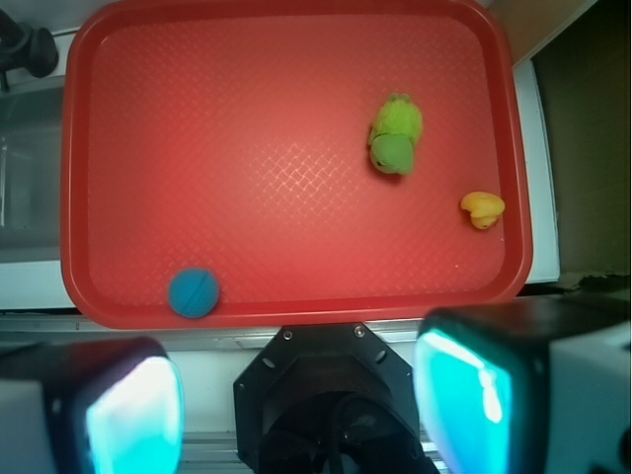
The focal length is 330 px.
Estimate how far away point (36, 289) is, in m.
0.316
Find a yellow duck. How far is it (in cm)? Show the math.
Location: (481, 207)
Edge pixels: (474, 192), (494, 223)
Size in the image = sqrt((494 - 474)**2 + (223 - 192)**2) = 37 px
Actual size ~ 3.5 cm
Depth = focal length * actual size / size in the image = 330 * 3.5 / 37 = 31.2 cm
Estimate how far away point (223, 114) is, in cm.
31.3
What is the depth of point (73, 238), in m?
0.294
